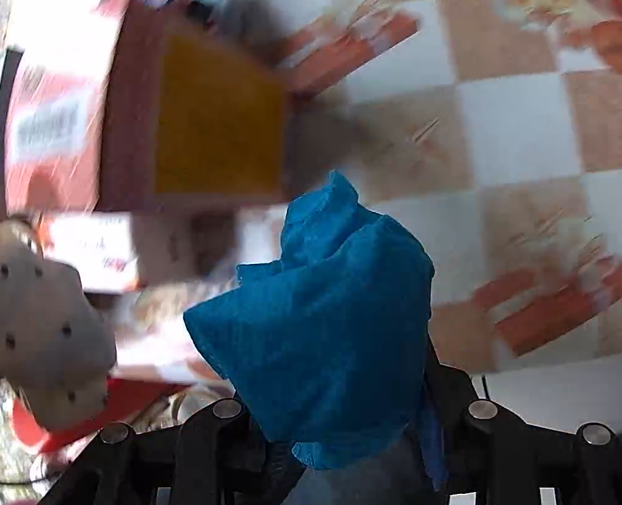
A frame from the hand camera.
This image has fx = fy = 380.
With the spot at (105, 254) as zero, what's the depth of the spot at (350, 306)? -14.5cm
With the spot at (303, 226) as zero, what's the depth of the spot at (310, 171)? 13.7cm
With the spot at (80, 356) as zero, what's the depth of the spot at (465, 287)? 12.6cm
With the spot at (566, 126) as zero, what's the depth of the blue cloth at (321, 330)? -9.9cm
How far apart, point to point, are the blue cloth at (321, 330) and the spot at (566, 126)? 19.4cm
